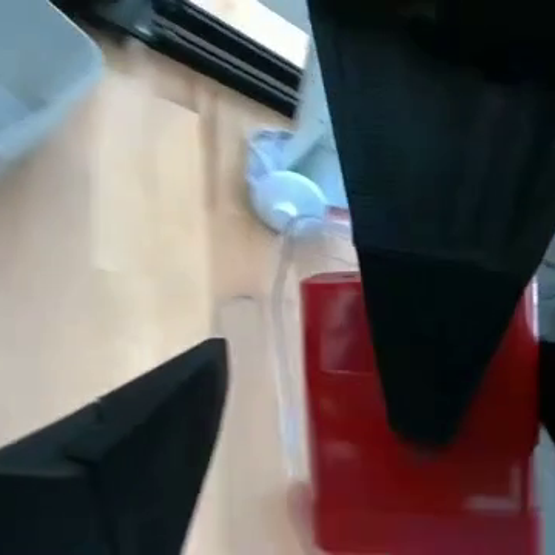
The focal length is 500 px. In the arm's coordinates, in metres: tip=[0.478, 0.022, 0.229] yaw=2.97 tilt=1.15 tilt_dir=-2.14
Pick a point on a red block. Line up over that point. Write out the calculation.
Red block: at (336, 384)
Going straight down, the gripper lands at: (45, 524)
Gap right in the image: about -0.012 m, ignoring height (the point only appears right of the landing spot because of the viewpoint)
Gap up in the image: about -0.008 m, ignoring height (the point only appears above the landing spot because of the viewpoint)
Image right, in the arm's axes = (cos(yaw), sin(yaw)) = (cos(2.97), sin(2.97)) = (-0.985, 0.171)
Image up, in the arm's axes = (-sin(yaw), cos(yaw)) = (-0.171, -0.985)
Move = gap right * image right + gap up * image up = -0.012 * (-0.985, 0.171) + (-0.008) * (-0.171, -0.985) = (0.013, 0.006) m
Goal = tip + move = (0.478, 0.022) + (0.013, 0.006) = (0.491, 0.028) m
Length of the move = sqrt(0.013^2 + 0.006^2) = 0.014 m
Lined up to begin with (within 0.02 m)? 0.014 < 0.02, so yes
